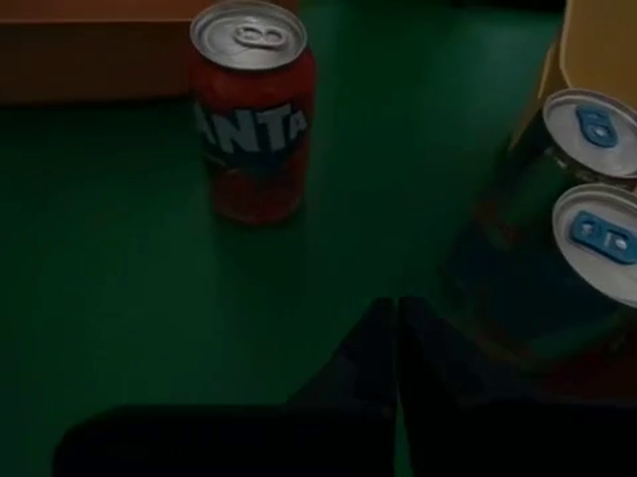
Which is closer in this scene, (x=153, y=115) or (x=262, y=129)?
(x=262, y=129)

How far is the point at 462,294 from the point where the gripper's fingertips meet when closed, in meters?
0.169

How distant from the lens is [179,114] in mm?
340

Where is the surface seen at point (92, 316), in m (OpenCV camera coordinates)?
(-0.128, 0.044, 0.251)

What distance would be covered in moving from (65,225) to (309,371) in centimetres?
17.8

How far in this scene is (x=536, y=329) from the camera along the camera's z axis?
0.533ft

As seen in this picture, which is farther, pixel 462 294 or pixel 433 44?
pixel 433 44

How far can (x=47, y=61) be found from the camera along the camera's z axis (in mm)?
282

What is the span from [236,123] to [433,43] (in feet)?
0.976

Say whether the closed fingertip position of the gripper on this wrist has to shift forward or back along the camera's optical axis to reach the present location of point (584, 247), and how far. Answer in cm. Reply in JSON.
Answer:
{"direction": "forward", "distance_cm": 3.7}

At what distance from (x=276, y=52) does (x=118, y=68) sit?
5.89 inches

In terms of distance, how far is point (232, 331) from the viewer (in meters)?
0.254

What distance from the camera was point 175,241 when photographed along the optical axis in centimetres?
28.1

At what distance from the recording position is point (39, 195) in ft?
0.950

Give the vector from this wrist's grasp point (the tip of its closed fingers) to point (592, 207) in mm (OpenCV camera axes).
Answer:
(86, -31, 48)

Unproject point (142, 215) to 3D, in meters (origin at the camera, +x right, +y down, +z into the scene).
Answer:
(-0.115, -0.015, 0.289)

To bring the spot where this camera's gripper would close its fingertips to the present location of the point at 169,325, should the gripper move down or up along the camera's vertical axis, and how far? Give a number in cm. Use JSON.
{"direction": "down", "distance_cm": 3.1}

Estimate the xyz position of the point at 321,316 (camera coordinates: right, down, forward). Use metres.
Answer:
(0.002, 0.047, 0.264)

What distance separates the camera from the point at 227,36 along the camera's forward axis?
205 mm

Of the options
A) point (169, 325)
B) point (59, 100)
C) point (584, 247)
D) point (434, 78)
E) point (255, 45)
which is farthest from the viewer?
point (434, 78)

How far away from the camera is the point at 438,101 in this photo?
1.242ft

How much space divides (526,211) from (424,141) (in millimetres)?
173

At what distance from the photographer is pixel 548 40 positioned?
45.2cm

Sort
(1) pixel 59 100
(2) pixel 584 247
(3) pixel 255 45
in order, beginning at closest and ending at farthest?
(2) pixel 584 247 → (3) pixel 255 45 → (1) pixel 59 100

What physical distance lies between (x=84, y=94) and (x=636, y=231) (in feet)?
1.120

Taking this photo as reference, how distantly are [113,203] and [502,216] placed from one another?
0.789 ft
